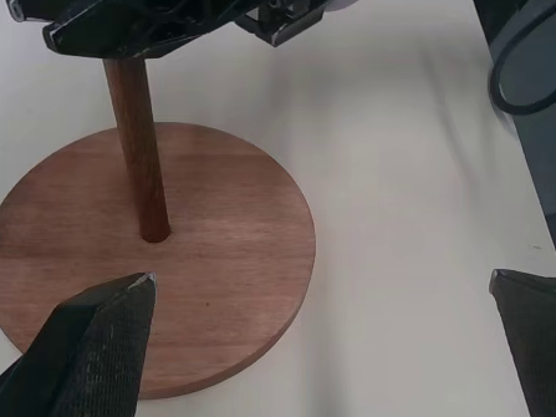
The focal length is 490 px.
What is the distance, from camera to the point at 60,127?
281mm

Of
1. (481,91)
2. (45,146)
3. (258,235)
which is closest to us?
(258,235)

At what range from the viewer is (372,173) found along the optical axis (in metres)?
0.273

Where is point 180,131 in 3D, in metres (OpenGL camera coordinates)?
(-0.051, 0.040, -0.262)

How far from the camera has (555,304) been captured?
77 millimetres

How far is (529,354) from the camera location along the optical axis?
0.085 meters

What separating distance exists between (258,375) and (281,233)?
6.5cm

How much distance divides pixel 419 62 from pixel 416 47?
0.054 ft

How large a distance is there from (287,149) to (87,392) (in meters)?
0.223

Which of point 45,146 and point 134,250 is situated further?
point 45,146

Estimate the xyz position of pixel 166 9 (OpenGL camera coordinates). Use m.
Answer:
(-0.026, 0.046, -0.117)

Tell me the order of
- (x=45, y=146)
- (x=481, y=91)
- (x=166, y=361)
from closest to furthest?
(x=166, y=361)
(x=45, y=146)
(x=481, y=91)

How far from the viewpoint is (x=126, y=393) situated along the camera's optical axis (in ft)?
0.265

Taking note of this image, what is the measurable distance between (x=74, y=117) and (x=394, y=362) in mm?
219

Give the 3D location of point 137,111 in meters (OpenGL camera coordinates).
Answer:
(-0.045, 0.031, -0.160)

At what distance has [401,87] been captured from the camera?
321 millimetres

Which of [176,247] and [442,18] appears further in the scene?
[442,18]

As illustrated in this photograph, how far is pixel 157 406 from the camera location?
18.7 centimetres

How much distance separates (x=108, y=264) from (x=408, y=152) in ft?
0.573

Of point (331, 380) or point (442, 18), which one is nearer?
point (331, 380)

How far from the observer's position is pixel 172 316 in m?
0.197

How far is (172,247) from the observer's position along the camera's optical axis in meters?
0.217

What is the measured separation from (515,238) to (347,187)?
9.1cm
